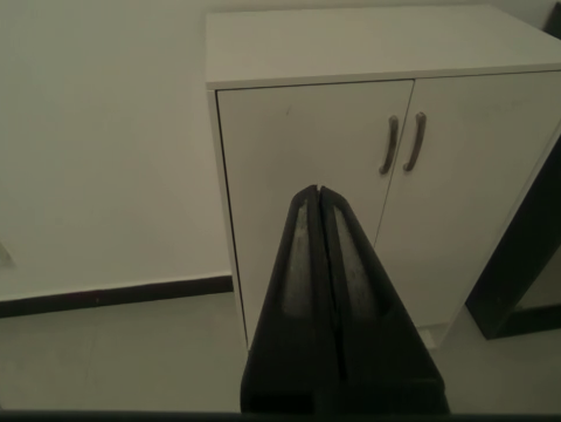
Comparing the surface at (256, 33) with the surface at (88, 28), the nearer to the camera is the surface at (256, 33).
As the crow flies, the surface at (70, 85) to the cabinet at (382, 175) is 0.56m.
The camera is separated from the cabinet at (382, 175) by 0.56m.
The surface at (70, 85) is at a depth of 0.69m.
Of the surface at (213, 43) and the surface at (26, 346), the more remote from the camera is the surface at (26, 346).
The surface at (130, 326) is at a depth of 1.05m.
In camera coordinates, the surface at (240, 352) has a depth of 1.01m.
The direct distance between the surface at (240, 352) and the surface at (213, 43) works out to 0.77m.
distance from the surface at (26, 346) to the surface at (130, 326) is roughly 0.27m
